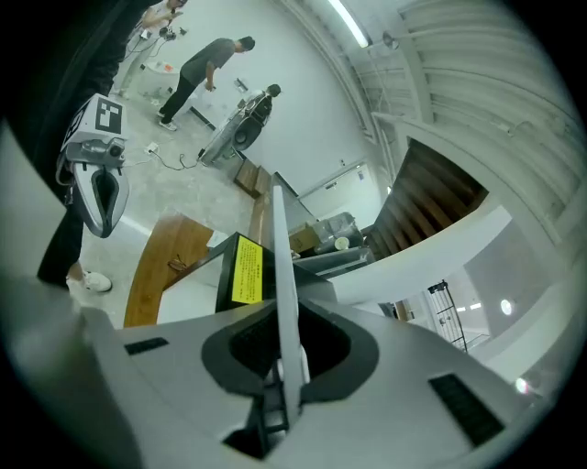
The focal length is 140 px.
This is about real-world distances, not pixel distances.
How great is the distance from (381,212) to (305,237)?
174.1cm

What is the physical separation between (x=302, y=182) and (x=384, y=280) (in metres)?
3.073

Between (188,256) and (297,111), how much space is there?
120.64 inches

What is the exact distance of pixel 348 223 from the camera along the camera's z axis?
2.228 metres

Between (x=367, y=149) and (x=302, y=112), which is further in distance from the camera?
(x=367, y=149)

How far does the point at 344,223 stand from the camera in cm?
226.6

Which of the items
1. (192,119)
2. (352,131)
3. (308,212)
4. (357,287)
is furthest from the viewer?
(308,212)

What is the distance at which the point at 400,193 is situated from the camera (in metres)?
2.007

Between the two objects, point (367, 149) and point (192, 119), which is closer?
point (192, 119)

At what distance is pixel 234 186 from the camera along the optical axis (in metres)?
2.191

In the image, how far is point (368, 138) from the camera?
2.496m

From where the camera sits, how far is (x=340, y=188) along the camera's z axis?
3.700 m

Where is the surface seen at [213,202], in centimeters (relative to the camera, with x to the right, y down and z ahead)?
(-107.5, -41.2, 172.5)

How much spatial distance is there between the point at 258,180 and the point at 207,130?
1.540 m

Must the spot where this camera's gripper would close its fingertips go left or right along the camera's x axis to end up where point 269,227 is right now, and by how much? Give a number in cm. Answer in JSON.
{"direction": "left", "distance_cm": 33.0}

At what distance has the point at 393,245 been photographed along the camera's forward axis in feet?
7.446

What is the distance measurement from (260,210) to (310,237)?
88.1cm

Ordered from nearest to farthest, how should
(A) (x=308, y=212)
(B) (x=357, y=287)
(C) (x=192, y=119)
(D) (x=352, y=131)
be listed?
(B) (x=357, y=287) → (C) (x=192, y=119) → (D) (x=352, y=131) → (A) (x=308, y=212)

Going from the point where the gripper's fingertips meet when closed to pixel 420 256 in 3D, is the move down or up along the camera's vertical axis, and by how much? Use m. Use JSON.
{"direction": "down", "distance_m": 0.131}

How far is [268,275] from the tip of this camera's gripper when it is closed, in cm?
8.4

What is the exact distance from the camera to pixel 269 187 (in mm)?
2759

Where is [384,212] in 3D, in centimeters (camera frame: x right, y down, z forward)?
(184.1, -40.1, 245.3)

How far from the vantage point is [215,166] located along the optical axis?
2.031m

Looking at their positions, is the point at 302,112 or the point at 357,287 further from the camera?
the point at 302,112

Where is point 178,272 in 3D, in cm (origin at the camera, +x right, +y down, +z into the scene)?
(-46.2, 16.1, 46.1)

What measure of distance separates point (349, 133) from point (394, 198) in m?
1.747

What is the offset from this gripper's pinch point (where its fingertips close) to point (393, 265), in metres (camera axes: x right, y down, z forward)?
(0.788, 0.196, 0.818)
